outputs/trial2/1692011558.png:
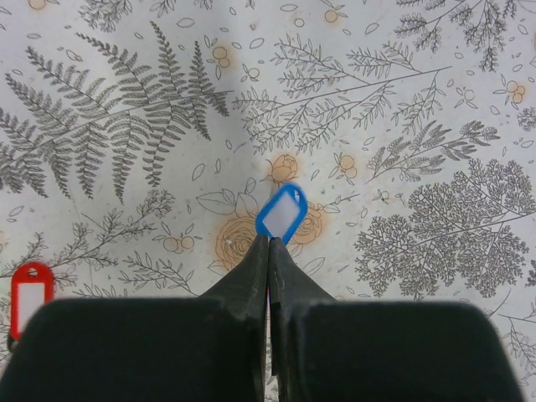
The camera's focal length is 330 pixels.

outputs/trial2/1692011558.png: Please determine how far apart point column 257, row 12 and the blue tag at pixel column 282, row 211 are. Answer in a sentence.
The straight-line distance between point column 257, row 12 and the blue tag at pixel column 282, row 211 is 5.0 in.
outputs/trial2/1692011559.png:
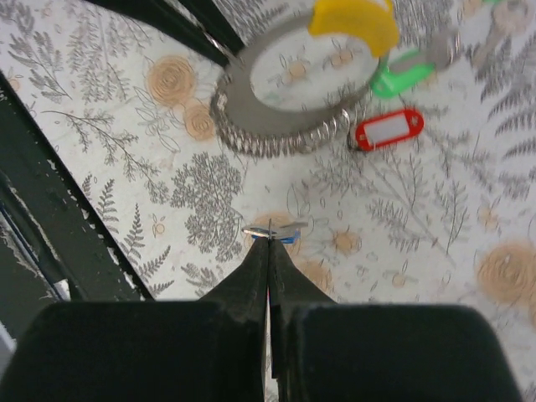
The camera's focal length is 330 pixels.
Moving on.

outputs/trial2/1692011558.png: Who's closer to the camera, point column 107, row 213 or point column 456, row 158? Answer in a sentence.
Of point column 107, row 213 and point column 456, row 158, nearest the camera position is point column 107, row 213.
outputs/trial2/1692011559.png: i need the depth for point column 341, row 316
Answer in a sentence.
The image puts point column 341, row 316 at a depth of 1.3 in.
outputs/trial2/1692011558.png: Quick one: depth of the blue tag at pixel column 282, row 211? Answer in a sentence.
The z-distance from the camera to the blue tag at pixel column 282, row 211 is 8.5 in.
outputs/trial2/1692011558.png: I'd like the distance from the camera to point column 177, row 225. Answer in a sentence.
Along the camera's viewing axis, point column 177, row 225 is 8.2 in out.
